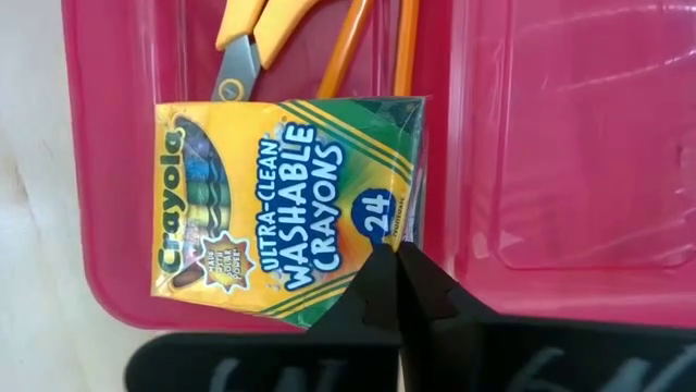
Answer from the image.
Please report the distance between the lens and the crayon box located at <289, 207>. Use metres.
0.116
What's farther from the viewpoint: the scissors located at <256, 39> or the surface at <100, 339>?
surface at <100, 339>
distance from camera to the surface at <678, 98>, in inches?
6.8
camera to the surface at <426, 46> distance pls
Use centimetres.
16.1
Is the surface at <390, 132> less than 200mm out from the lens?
yes
